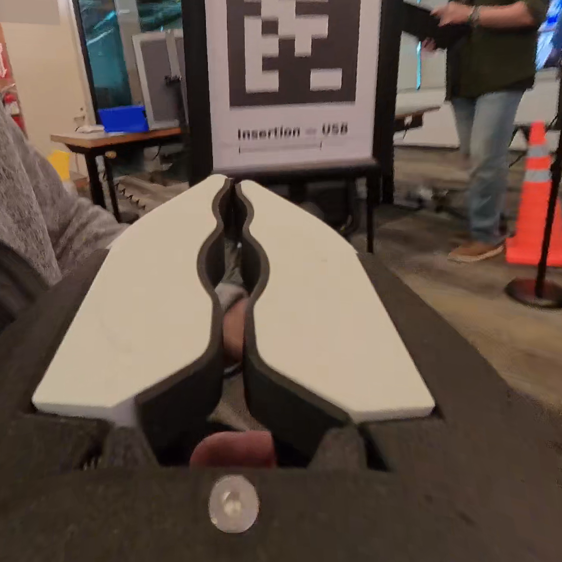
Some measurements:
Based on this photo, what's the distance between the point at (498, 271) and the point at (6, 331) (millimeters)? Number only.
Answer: 2481
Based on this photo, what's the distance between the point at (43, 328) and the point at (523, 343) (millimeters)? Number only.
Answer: 1916
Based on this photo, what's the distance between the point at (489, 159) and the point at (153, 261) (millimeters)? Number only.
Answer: 2583
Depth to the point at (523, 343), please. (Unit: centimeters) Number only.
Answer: 174.2
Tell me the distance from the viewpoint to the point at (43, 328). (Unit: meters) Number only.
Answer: 0.075
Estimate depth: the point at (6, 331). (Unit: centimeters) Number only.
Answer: 7.4
